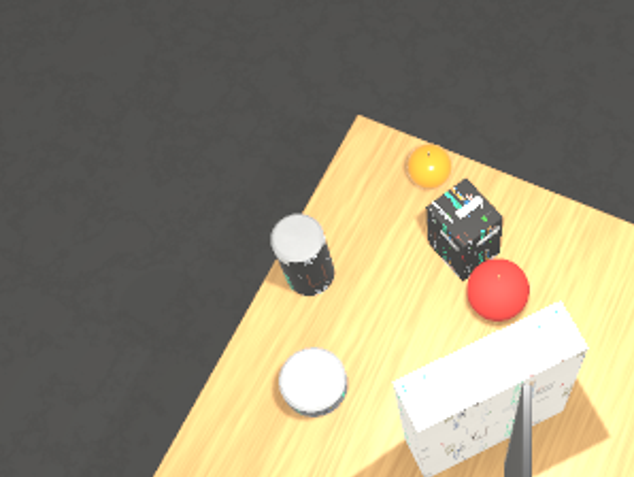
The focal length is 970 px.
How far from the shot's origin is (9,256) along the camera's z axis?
235.4cm

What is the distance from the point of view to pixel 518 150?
2302 millimetres

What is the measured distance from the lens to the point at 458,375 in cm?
97.7

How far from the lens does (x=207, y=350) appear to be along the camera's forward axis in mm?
2192

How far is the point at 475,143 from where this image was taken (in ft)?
7.624

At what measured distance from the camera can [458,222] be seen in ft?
3.958

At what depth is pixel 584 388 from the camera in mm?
1209

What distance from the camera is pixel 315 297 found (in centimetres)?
131.3

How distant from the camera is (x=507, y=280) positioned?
1.207m
